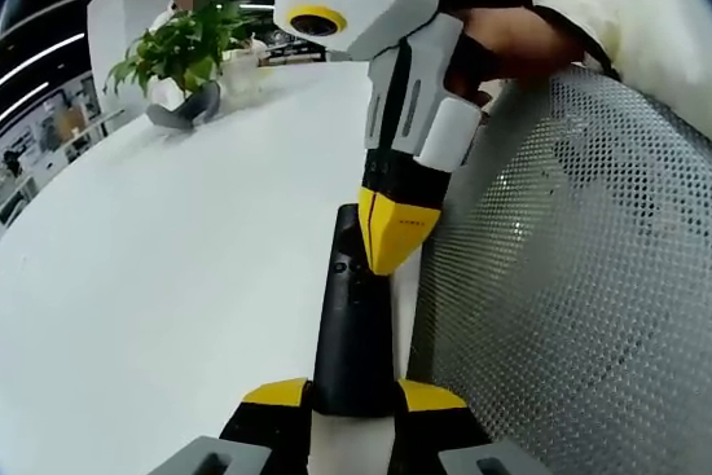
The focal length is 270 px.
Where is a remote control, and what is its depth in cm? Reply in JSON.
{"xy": [351, 324], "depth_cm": 13.6}
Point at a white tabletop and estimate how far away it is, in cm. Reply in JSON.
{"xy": [149, 298], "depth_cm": 16.1}
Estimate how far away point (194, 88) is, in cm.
46.7
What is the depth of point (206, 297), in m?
0.165
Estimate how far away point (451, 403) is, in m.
0.081
